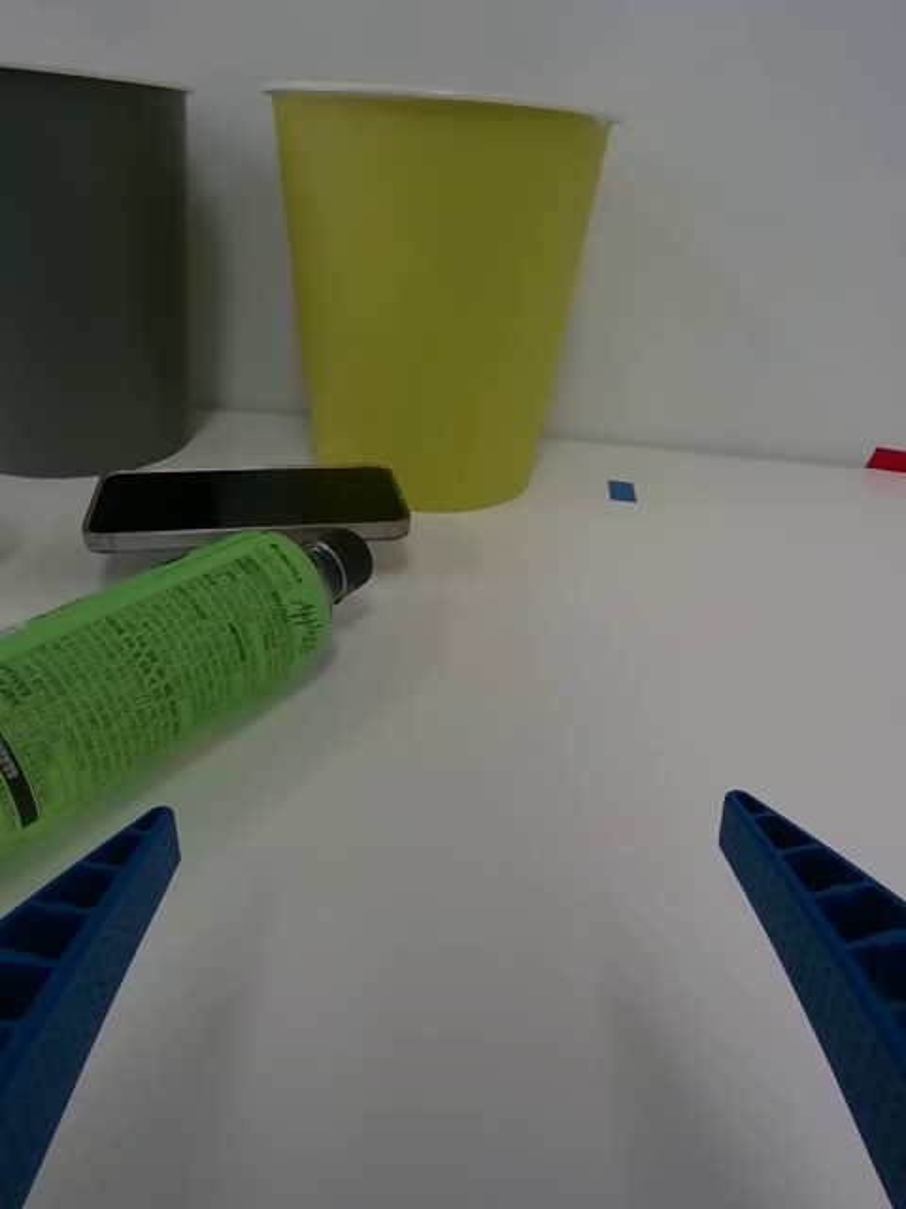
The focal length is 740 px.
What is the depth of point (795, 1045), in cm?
20.4
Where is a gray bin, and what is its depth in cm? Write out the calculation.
Location: (93, 203)
Opposite edges: (94, 78), (94, 473)
Apparent size = 473 − 78 = 395 px
Physical size ≈ 22.8 cm
Depth = focal length × physical size ÷ apparent size = 740 × 22.8 ÷ 395 = 42.7 cm
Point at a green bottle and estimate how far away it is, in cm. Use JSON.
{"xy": [76, 703], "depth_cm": 22.8}
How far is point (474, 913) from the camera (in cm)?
23.4
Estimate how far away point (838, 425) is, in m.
0.612
